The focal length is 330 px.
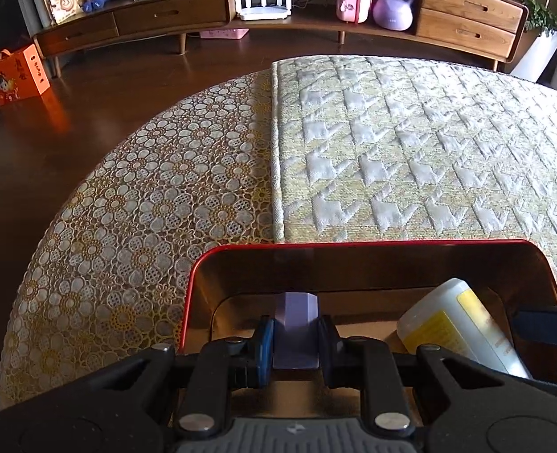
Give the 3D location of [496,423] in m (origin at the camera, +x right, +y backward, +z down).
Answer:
(0.044, -0.048, 0.040)

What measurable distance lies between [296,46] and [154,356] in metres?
1.66

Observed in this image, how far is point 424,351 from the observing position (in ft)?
0.28

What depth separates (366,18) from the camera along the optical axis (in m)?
1.25

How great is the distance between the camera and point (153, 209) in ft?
0.82

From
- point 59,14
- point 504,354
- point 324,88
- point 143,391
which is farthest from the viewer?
point 59,14

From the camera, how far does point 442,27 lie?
1160 mm

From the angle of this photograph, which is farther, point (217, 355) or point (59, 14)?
point (59, 14)

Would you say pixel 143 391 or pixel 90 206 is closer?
pixel 143 391

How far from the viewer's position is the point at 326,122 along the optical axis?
11.47 inches

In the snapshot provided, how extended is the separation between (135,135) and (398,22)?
1363 mm

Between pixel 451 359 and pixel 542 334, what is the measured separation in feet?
0.28

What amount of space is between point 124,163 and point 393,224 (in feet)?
0.79

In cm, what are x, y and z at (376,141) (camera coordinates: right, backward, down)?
(8.6, -28.1, -7.6)

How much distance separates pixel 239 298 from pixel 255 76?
28.2 centimetres

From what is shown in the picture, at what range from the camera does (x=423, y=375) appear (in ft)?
0.26

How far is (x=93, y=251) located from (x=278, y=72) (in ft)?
0.88

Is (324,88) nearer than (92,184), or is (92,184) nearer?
(92,184)

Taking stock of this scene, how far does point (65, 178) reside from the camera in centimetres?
103.2

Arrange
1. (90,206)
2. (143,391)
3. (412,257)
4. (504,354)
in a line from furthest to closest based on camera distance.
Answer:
1. (90,206)
2. (412,257)
3. (504,354)
4. (143,391)

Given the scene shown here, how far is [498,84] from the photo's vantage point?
0.36 metres

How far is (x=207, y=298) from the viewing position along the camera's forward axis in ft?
0.53

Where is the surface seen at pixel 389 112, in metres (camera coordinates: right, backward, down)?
(0.108, -0.304, -0.114)
